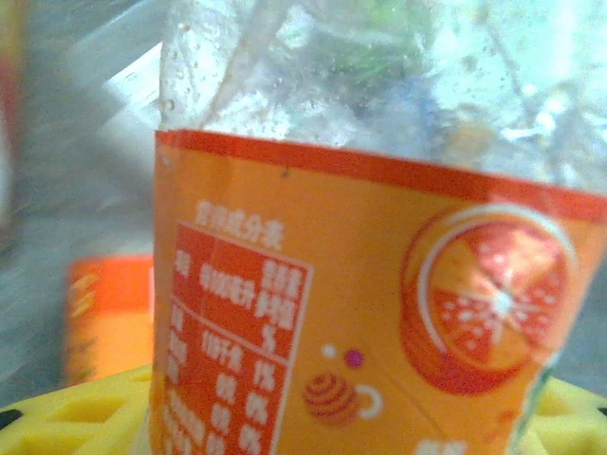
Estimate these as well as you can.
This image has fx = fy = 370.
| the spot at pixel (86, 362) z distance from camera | 6.1 inches |
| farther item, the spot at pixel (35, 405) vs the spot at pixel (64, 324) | The spot at pixel (64, 324) |
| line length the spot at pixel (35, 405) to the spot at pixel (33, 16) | 9.7 inches |
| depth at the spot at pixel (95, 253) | 8.2 inches |
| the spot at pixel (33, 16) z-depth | 8.7 inches |
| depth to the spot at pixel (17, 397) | 7.0 inches |
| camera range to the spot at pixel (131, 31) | 7.7 inches |
